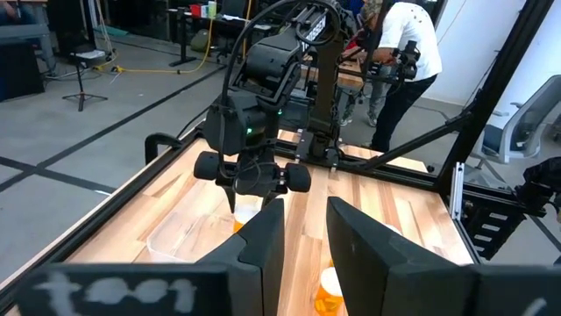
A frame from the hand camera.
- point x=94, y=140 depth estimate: 232.7 centimeters
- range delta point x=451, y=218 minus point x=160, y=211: 14.1 centimeters
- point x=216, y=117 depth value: 35.3 centimeters
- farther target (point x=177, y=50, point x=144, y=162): point x=177, y=50
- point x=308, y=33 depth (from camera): 42.7 centimeters
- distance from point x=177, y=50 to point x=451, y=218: 558.8 centimeters
